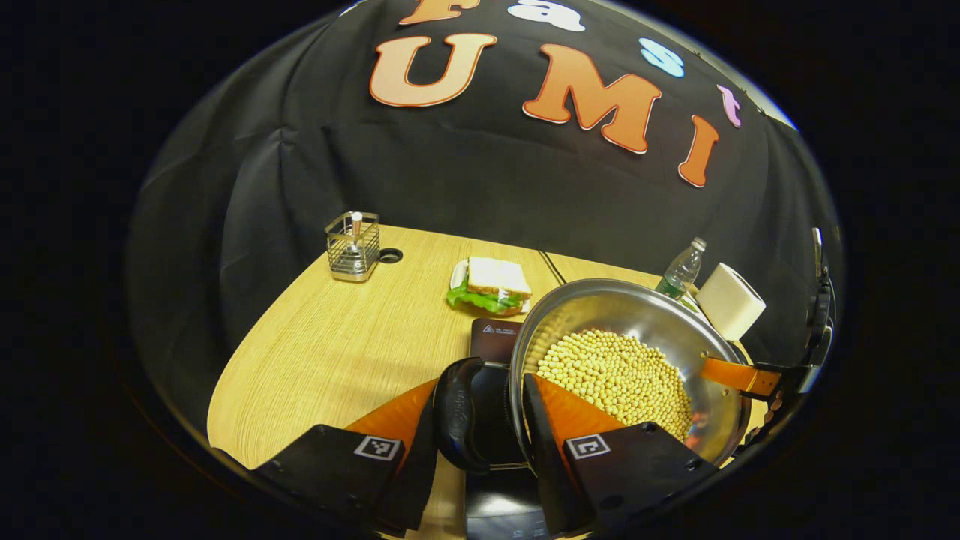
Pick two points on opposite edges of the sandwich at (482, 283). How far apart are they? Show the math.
True span ≈ 15.1 cm
Opposite edges: (452, 278), (531, 293)
Span in the image = √((531 − 452)² + (293 − 278)²) = 80 px
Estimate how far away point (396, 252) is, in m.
0.518
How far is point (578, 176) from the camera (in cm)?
54.6
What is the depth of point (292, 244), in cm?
60.2
